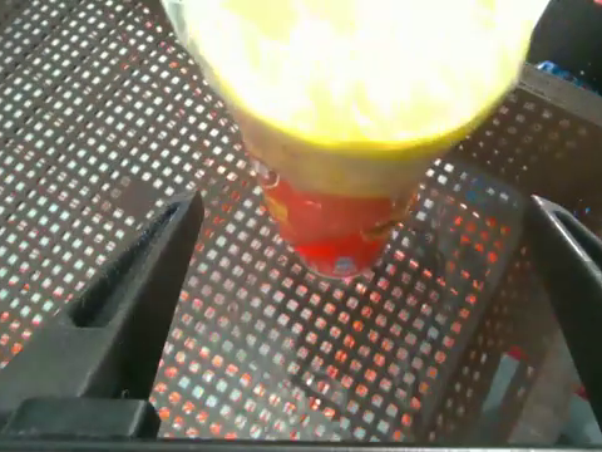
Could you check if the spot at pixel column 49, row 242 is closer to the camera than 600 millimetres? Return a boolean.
True
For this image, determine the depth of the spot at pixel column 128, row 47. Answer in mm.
About 338 millimetres.
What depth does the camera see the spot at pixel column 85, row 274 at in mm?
About 293 millimetres.
